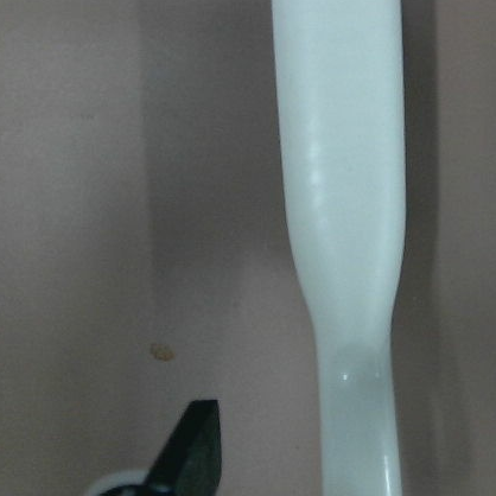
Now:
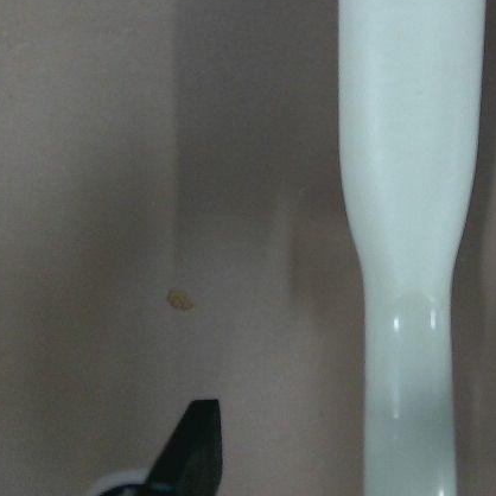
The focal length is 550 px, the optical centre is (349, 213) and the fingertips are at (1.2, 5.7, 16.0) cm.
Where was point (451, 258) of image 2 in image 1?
[388, 308]
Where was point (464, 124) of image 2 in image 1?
[393, 192]
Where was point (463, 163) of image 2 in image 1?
[393, 225]
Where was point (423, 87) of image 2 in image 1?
[352, 164]
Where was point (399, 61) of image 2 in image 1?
[330, 144]
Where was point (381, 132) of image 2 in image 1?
[320, 204]
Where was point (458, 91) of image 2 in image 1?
[385, 165]
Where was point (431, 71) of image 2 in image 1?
[358, 151]
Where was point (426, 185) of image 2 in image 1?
[363, 247]
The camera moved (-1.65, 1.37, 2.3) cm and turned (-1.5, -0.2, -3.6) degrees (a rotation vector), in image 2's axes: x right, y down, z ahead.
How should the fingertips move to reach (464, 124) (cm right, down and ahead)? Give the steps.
Match in image 1: (393, 192)
Lens distortion: small
Without the rotation = (393, 192) rotated by (1.5, 0.2, 3.6) degrees = (397, 180)
Parallax in x = 397 - 464 = -67 px
Pixels from centre = 397 - 349 = 48 px
Depth = (focal length * move right - pixels from centre * move ahead) / parallax = (550 * (-1.65) - 48 * 2.3) / (-67) = (-907.5 - 110.4) / (-67) = -1017.9 / (-67) = 15.2 cm
Right of the camera = (x - centre x) * depth / focal length = (464 - 349) * 15.2 / 550 = 3.2 cm
Down from the camera = (y - centre y) * depth / focal length = (124 - 213) * 15.2 / 550 = -2.5 cm
From the fingertips = (right, down, depth) - fingertips = (3.2, -2.5, 15.2) - (1.2, 5.7, 16.0) = (2.0, -8.2, -0.8) cm
Is that point where the fingertips would close? no
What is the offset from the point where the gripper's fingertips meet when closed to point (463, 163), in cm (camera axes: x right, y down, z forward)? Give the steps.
Match in image 1: (393, 225)
Lens distortion: small
Without the rotation = (393, 225) rotated by (1.5, 0.2, 3.6) degrees = (395, 213)
Parallax in x = 395 - 463 = -68 px
Pixels from centre = 395 - 349 = 46 px
Depth = (focal length * move right - pixels from centre * move ahead) / parallax = (550 * (-1.65) - 46 * 2.3) / (-68) = (-907.5 - 105.8) / (-68) = -1013.3 / (-68) = 14.9 cm
Right of the camera = (x - centre x) * depth / focal length = (463 - 349) * 14.9 / 550 = 3.1 cm
Down from the camera = (y - centre y) * depth / focal length = (163 - 213) * 14.9 / 550 = -1.4 cm
From the fingertips = (right, down, depth) - fingertips = (3.1, -1.4, 14.9) - (1.2, 5.7, 16.0) = (1.9, -7.1, -1.1) cm
Is that point where the fingertips would close? no
